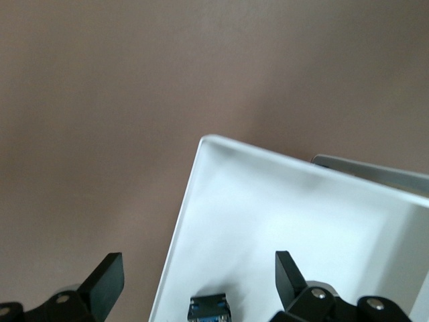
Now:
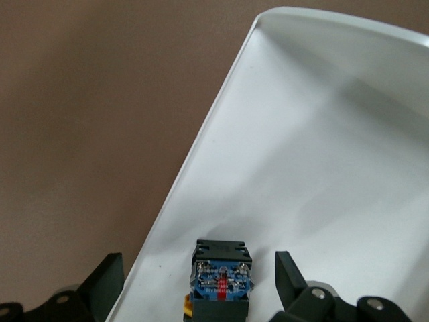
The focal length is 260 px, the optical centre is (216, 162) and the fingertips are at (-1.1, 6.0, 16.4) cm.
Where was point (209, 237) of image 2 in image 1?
[199, 294]
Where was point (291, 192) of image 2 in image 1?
[254, 252]
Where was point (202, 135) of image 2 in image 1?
[181, 219]
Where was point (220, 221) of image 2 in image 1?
[205, 282]
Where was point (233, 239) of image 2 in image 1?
[216, 292]
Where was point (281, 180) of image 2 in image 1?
[245, 244]
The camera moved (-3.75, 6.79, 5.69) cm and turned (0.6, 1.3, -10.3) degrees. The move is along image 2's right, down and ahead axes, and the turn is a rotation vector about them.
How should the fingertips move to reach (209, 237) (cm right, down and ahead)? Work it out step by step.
Match in image 1: (199, 294)
Lens distortion: small
With the camera's turn undone = (199, 294) rotated by (-0.6, -1.3, 10.3) degrees = (169, 292)
Parallax in y = 292 − 237 = 55 px
Pixels from centre = 292 − 162 = 130 px
Depth = (focal length × move down − pixels from centre × move ahead) / parallax = (260 × 6.79 − 130 × 5.69) / 55 = (1765.4 − 739.7) / 55 = 1025.7 / 55 = 18.6 cm
Right of the camera = (x − centre x) × depth / focal length = (209 − 216) × 18.6 / 260 = -0.5 cm
Down from the camera = (y − centre y) × depth / focal length = (237 − 162) × 18.6 / 260 = 5.4 cm
From the fingertips = (right, down, depth) − fingertips = (-0.5, 5.4, 18.6) − (-1.1, 6.0, 16.4) = (0.6, -0.6, 2.2) cm
Would closing now pinch that exact spot? no
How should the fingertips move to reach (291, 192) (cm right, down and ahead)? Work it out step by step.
Match in image 1: (254, 252)
Lens distortion: small
With the camera's turn undone = (254, 252) rotated by (-0.6, -1.3, 10.3) degrees = (231, 260)
Parallax in y = 260 − 192 = 68 px
Pixels from centre = 260 − 162 = 98 px
Depth = (focal length × move down − pixels from centre × move ahead) / parallax = (260 × 6.79 − 98 × 5.69) / 68 = (1765.4 − 557.62) / 68 = 1207.78 / 68 = 17.8 cm
Right of the camera = (x − centre x) × depth / focal length = (291 − 216) × 17.8 / 260 = 5.1 cm
Down from the camera = (y − centre y) × depth / focal length = (192 − 162) × 17.8 / 260 = 2.1 cm
From the fingertips = (right, down, depth) − fingertips = (5.1, 2.1, 17.8) − (-1.1, 6.0, 16.4) = (6.2, -3.9, 1.4) cm
Would closing now pinch that exact spot? no
